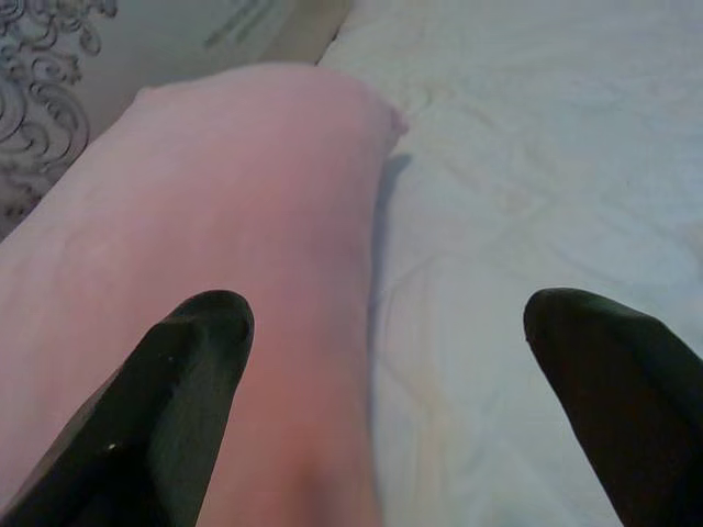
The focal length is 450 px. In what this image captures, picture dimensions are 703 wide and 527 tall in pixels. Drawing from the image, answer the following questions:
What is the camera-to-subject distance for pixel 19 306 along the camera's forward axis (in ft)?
0.66

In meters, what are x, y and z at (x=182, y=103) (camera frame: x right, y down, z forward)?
(-0.128, -0.118, 0.336)

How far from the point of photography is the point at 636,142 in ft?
1.39

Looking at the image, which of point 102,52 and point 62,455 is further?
point 102,52

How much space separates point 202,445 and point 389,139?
0.36m

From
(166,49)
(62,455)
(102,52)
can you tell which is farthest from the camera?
(166,49)

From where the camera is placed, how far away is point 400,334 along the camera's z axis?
32.1cm

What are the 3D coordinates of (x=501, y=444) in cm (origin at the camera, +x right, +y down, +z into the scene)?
(8.6, 10.6, 26.2)

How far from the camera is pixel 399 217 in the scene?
417mm

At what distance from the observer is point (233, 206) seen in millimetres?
234

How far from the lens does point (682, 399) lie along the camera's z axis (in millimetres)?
61

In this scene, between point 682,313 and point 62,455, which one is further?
point 682,313

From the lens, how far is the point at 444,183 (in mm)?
440

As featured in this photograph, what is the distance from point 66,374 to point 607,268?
0.34 metres

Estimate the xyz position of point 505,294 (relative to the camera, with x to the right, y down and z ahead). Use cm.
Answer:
(11.0, 2.4, 32.7)

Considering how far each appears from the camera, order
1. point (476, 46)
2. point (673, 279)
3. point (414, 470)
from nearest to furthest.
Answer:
point (414, 470), point (673, 279), point (476, 46)

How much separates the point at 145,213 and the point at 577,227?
31.4 centimetres

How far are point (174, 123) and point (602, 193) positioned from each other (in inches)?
13.57

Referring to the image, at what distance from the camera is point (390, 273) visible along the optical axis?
1.199 ft

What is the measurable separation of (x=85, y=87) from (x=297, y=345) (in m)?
0.33

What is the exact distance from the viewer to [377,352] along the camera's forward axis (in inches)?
12.41

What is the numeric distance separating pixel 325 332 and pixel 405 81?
50.2 cm

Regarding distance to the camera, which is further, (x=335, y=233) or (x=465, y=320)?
(x=465, y=320)
